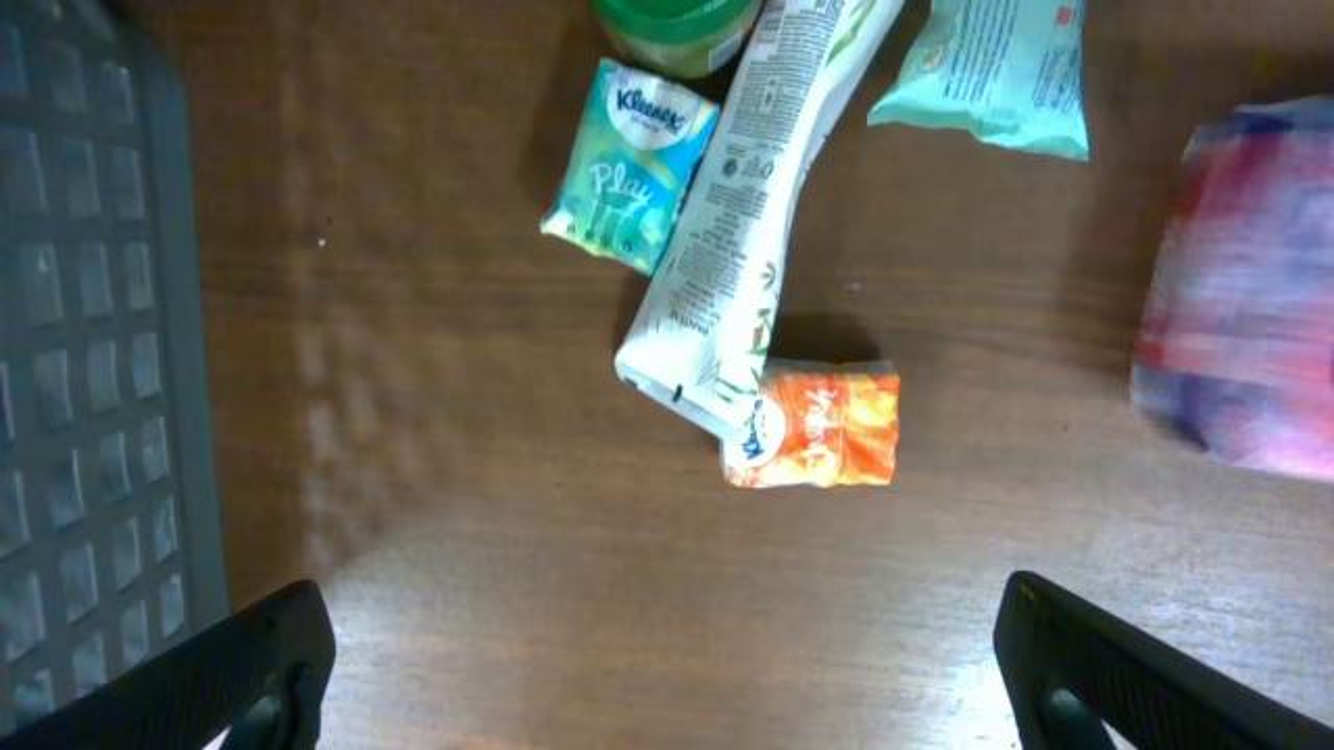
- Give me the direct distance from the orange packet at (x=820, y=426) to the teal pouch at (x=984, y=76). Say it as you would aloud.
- Fifteen centimetres
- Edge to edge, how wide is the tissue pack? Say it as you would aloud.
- Five centimetres
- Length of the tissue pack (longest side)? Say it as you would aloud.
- Seven centimetres
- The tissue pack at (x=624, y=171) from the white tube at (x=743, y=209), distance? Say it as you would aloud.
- Five centimetres
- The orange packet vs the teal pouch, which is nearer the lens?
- The teal pouch
